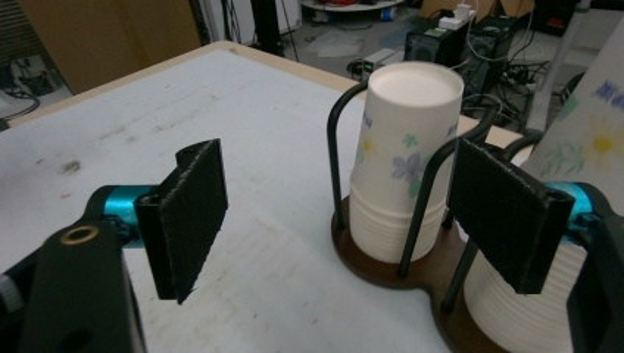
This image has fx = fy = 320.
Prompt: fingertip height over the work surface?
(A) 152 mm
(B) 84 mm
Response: A

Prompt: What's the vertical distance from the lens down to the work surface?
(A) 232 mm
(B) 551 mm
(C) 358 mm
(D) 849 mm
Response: A

